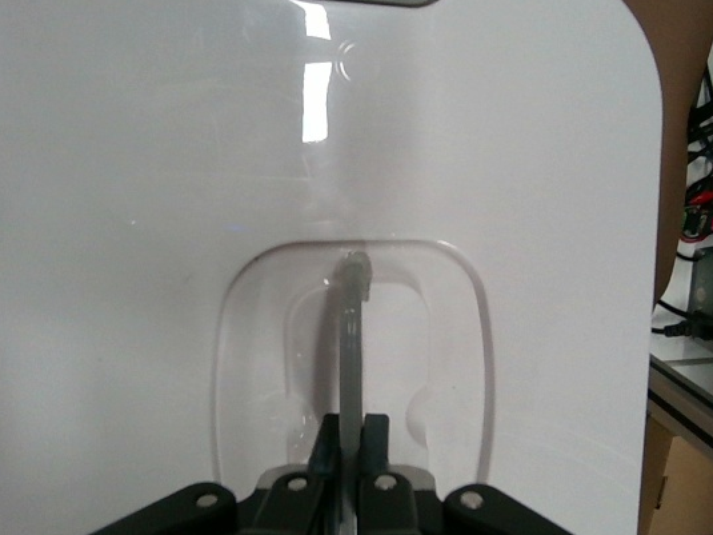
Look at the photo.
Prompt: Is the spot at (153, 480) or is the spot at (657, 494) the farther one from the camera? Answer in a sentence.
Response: The spot at (657, 494) is deeper.

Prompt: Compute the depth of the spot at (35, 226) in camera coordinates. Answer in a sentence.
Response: I'd say 6.6 in.

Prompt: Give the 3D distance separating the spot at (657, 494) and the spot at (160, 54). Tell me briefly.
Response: Close to 28.2 in.

